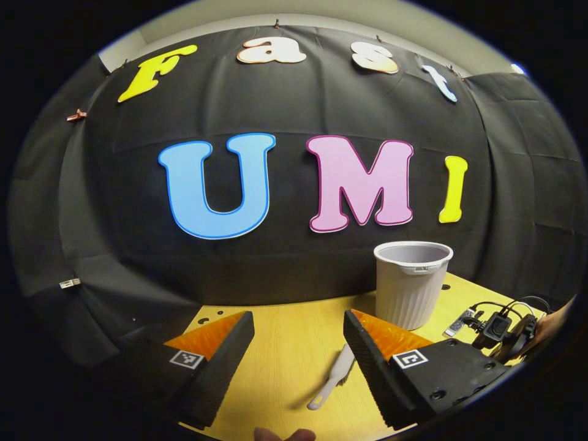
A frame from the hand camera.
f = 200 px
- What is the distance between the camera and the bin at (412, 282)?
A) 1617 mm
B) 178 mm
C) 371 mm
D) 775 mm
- C
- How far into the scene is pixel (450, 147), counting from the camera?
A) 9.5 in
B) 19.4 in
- B
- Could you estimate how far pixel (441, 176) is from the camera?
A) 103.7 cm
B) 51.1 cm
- B
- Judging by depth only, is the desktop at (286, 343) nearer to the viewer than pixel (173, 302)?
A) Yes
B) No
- A
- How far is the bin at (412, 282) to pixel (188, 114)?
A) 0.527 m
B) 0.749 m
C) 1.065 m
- B
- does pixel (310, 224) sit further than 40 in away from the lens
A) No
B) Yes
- A
